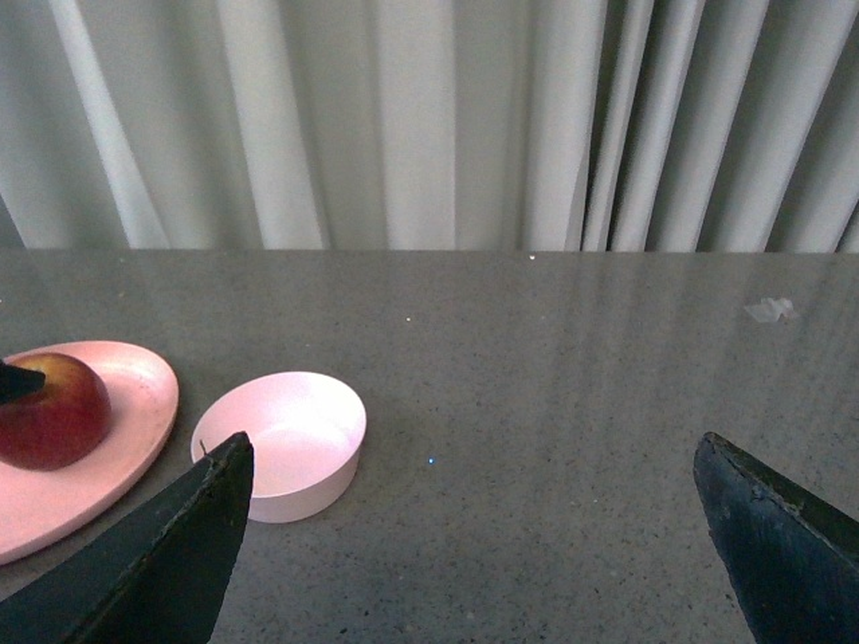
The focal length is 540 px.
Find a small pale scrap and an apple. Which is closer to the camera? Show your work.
Small pale scrap: at (771, 309), depth ≈ 59.3 cm
Apple: at (51, 425), depth ≈ 37.2 cm
Comparison: 37.2 < 59.3
Answer: apple
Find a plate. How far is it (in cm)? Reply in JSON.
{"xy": [46, 506], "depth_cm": 36.2}
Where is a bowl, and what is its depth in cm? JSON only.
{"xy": [302, 419], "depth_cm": 43.2}
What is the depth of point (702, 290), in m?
0.630
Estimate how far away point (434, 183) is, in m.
0.654
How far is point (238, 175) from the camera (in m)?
0.692
